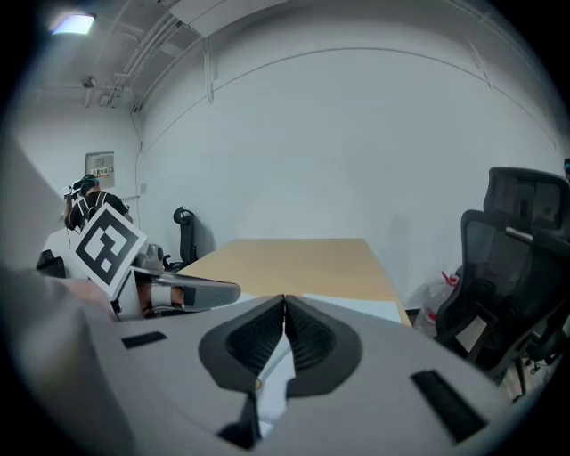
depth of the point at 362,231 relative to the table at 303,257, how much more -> 12.2cm
